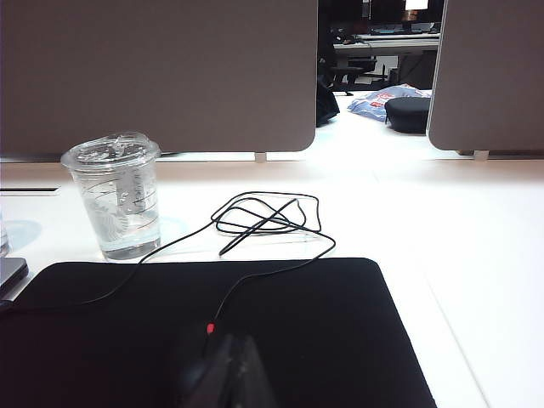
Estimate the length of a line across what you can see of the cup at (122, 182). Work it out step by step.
Actual size ≈ 13.3 cm
Endpoints: (102, 137), (152, 248)
Size in the image = √((152 − 102)² + (248 − 137)²) = 122 px
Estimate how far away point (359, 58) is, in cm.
294.9
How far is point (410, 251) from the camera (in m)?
0.45
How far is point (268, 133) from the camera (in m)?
0.69
